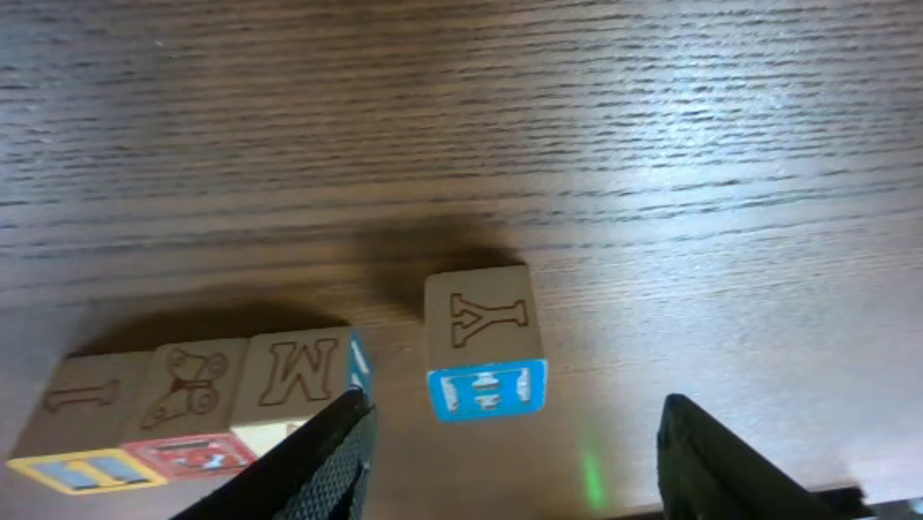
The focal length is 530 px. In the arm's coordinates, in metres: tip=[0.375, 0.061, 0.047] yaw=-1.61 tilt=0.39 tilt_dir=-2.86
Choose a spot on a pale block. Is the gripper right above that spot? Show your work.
Pale block: pixel (488, 365)
Going straight down, the gripper lands at: (485, 206)
Error right in the image ≈ -0.003 m
Error up in the image ≈ -0.020 m
Image right, in the arm's axes = (cos(yaw), sin(yaw)) = (cos(-1.61), sin(-1.61)) = (-0.039, -0.999)
Image up, in the arm's axes = (-sin(yaw), cos(yaw)) = (0.999, -0.039)
Move = error right × image right + error up × image up = -0.003 × (-0.039, -0.999) + (-0.020) × (0.999, -0.039) = (-0.020, 0.004) m
Target = tip + move = (0.375, 0.061) + (-0.020, 0.004) = (0.355, 0.065) m
Length of the move = √((-0.020)² + 0.004²) = 0.02040 m
Lined up (within 0.02 m)? 0.02040 ≥ 0.02, so no
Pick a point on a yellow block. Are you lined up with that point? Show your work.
Yellow block: pixel (88, 472)
Going straight down, the gripper lands at: (485, 206)
Error right in the image ≈ -0.119 m
Error up in the image ≈ -0.062 m
Image right, in the arm's axes = (cos(yaw), sin(yaw)) = (cos(-1.61), sin(-1.61)) = (-0.039, -0.999)
Image up, in the arm's axes = (-sin(yaw), cos(yaw)) = (0.999, -0.039)
Move = error right × image right + error up × image up = -0.119 × (-0.039, -0.999) + (-0.062) × (0.999, -0.039) = (-0.057, 0.121) m
Target = tip + move = (0.375, 0.061) + (-0.057, 0.121) = (0.318, 0.182) m
Length of the move = √((-0.057)² + 0.121²) = 0.134 m
Lined up (within 0.02 m)? 0.134 ≥ 0.02, so no
